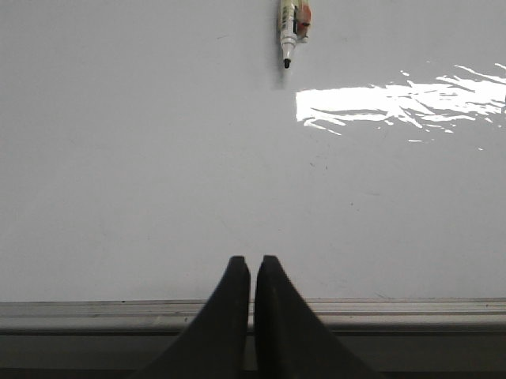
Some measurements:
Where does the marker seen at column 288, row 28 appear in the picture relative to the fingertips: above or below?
The marker seen at column 288, row 28 appears above the fingertips in the picture.

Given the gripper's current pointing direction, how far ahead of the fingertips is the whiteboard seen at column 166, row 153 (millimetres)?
216 millimetres more.

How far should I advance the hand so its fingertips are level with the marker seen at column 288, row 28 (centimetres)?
Estimated 25.8 centimetres.

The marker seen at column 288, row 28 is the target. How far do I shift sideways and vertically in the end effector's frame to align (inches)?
In the gripper's own frame, pointing the fingers straight at the marker seen at column 288, row 28 calls for a shift of 1.3 inches to the right and 2.8 inches up.

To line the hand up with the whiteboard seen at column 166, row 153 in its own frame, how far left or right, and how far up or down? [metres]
Go 0.070 metres to the left and 0.027 metres down.

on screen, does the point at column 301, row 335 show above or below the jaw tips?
In the photo, the point at column 301, row 335 is below the jaw tips.

